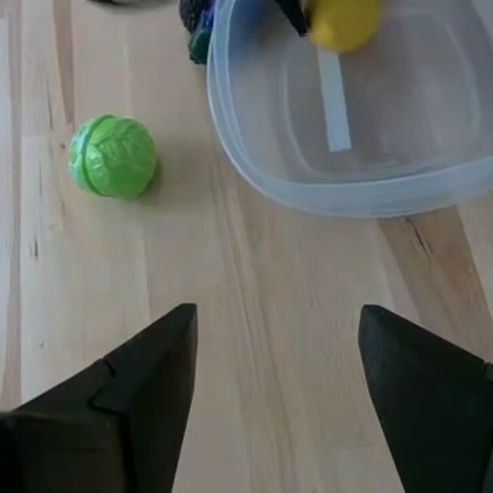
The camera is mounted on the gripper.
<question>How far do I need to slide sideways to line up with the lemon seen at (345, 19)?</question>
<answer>Something like 0.044 meters to the right.</answer>
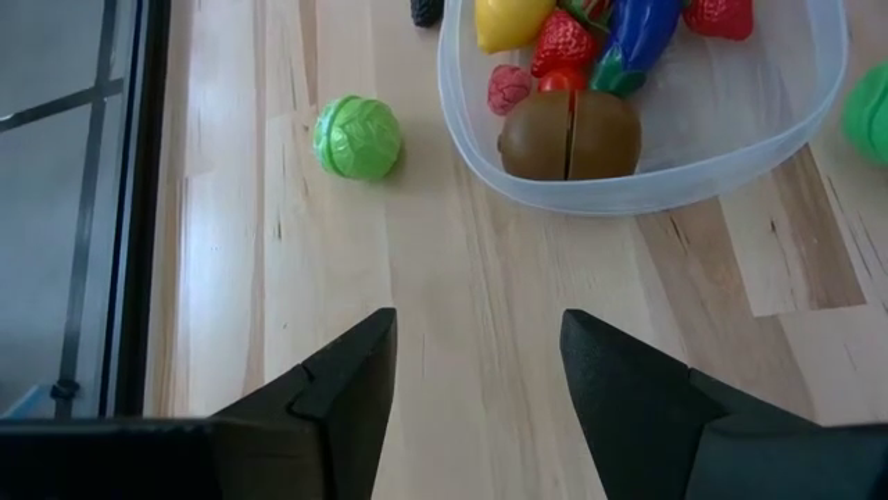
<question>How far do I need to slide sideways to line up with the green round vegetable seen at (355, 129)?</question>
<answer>Something like 0.061 meters to the left.</answer>
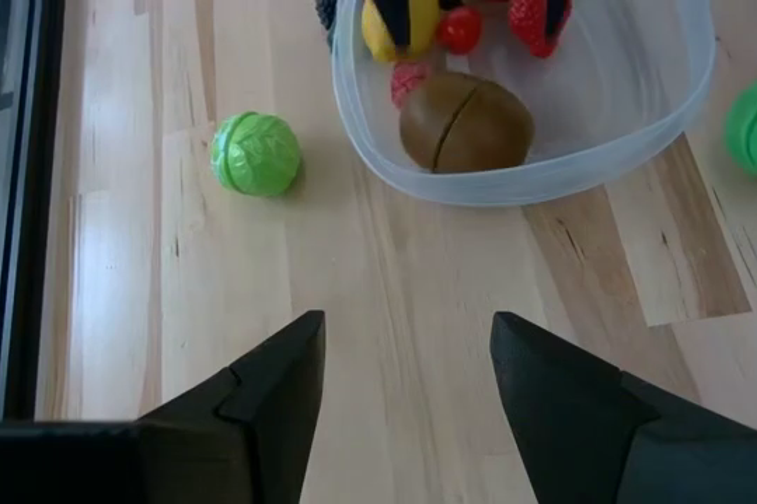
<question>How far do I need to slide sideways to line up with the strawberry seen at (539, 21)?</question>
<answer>Something like 0.072 meters to the right.</answer>
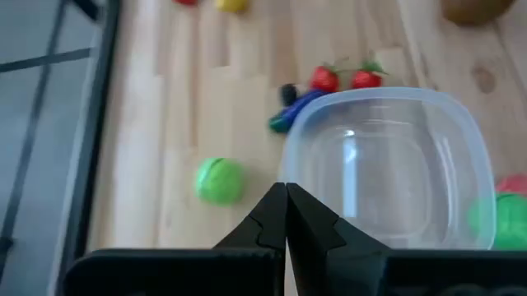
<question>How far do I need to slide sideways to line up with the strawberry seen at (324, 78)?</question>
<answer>Something like 0.055 meters to the right.</answer>
